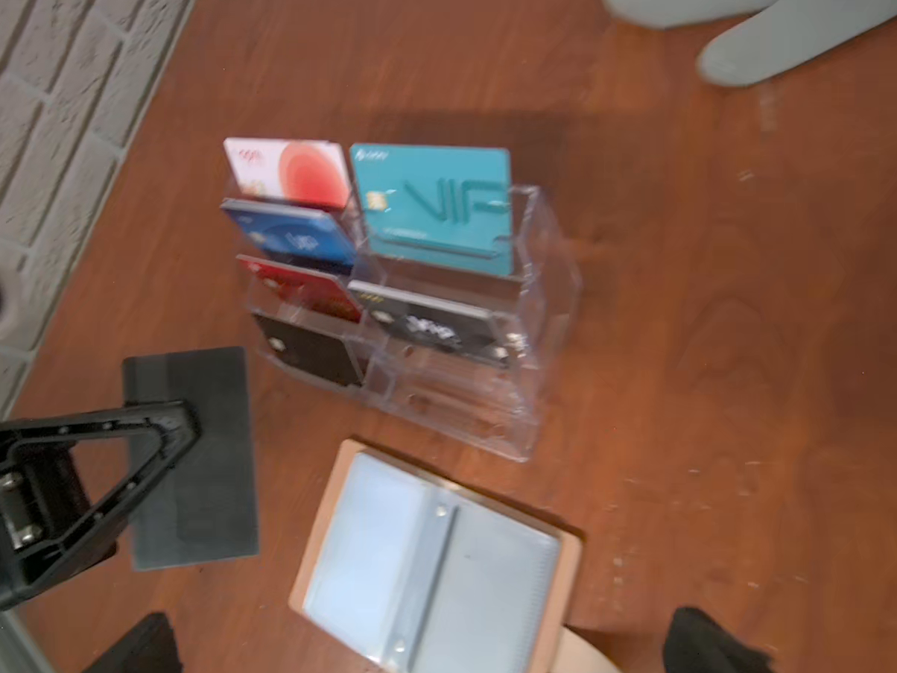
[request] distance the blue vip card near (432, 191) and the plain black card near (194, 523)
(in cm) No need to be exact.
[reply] About 18 centimeters.
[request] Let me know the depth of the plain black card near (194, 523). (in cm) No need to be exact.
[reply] That's 22 centimeters.
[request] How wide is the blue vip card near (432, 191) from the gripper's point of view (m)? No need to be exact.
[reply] 0.05 meters wide.
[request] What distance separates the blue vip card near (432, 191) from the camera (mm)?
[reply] 238 millimeters from the camera.
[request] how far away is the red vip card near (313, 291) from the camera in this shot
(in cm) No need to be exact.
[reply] I'd say 32 centimeters.
